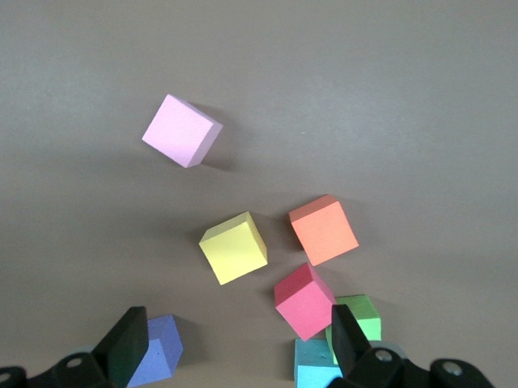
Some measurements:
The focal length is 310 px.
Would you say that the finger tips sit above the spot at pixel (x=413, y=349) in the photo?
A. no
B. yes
B. yes
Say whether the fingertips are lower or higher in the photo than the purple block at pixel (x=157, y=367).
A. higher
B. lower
A. higher
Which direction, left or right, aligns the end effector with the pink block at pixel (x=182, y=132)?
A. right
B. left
B. left
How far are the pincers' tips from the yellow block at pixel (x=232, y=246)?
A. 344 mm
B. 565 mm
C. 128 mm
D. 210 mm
D. 210 mm
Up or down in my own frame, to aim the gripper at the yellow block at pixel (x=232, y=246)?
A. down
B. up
A. down
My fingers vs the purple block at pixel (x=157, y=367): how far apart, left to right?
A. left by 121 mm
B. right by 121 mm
A. left by 121 mm
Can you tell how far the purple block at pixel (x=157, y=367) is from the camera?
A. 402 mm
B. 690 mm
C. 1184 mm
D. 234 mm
A. 402 mm
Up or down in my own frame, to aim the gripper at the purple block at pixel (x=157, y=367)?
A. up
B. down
B. down
